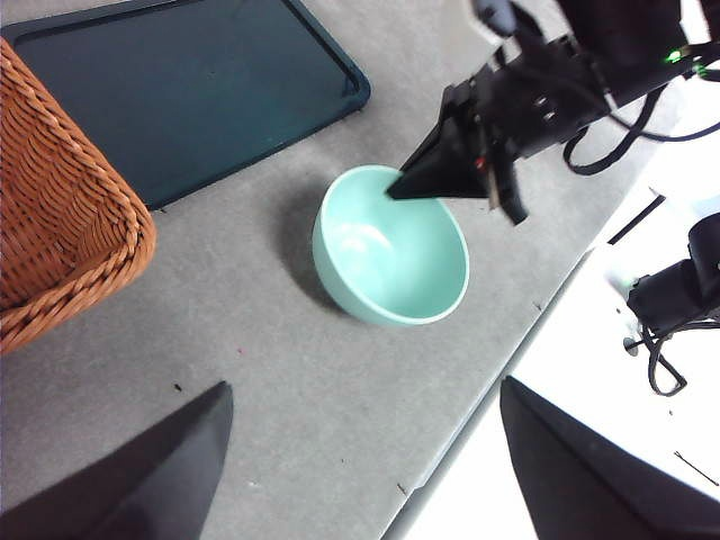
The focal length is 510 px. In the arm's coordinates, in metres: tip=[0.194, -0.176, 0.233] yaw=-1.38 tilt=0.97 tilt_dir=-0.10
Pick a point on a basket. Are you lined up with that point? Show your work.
Basket: pixel (56, 215)
Where the gripper would land if lowered straight down: (229, 508)
Offset right in the image ≈ -0.124 m
Offset up in the image ≈ 0.145 m
Image right, in the arm's axes = (cos(yaw), sin(yaw)) = (cos(-1.38), sin(-1.38)) = (0.190, -0.982)
Image up, in the arm's axes = (-sin(yaw), cos(yaw)) = (0.982, 0.190)
Move = offset right × image right + offset up × image up = -0.124 × (0.190, -0.982) + 0.145 × (0.982, 0.190) = (0.119, 0.149) m
New position = tip + move = (0.194, -0.176) + (0.119, 0.149) = (0.313, -0.027) m
Distance to move = √(0.119² + 0.149²) = 0.191 m
Lined up (within 0.02 m)? 0.191 ≥ 0.02, so no
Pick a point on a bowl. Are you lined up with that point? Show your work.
Bowl: pixel (388, 253)
Where the gripper would land if lowered straight down: (229, 508)
Offset right in the image ≈ 0.100 m
Offset up in the image ≈ 0.191 m
Image right, in the arm's axes = (cos(yaw), sin(yaw)) = (cos(-1.38), sin(-1.38)) = (0.190, -0.982)
Image up, in the arm's axes = (-sin(yaw), cos(yaw)) = (0.982, 0.190)
Move = offset right × image right + offset up × image up = 0.100 × (0.190, -0.982) + 0.191 × (0.982, 0.190) = (0.207, -0.062) m
New position = tip + move = (0.194, -0.176) + (0.207, -0.062) = (0.401, -0.238) m
Distance to move = √(0.207² + (-0.062)²) = 0.216 m
Lined up (within 0.02 m)? 0.216 ≥ 0.02, so no
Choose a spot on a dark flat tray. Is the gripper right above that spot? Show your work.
Dark flat tray: pixel (192, 79)
Where the gripper would land if lowered straight down: (229, 508)
Offset right in the image ≈ -0.073 m
Offset up in the image ≈ 0.303 m
Image right, in the arm's axes = (cos(yaw), sin(yaw)) = (cos(-1.38), sin(-1.38)) = (0.190, -0.982)
Image up, in the arm's axes = (-sin(yaw), cos(yaw)) = (0.982, 0.190)
Move = offset right × image right + offset up × image up = -0.073 × (0.190, -0.982) + 0.303 × (0.982, 0.190) = (0.284, 0.129) m
New position = tip + move = (0.194, -0.176) + (0.284, 0.129) = (0.478, -0.047) m
Distance to move = √(0.284² + 0.129²) = 0.312 m
Lined up (within 0.02 m)? 0.312 ≥ 0.02, so no
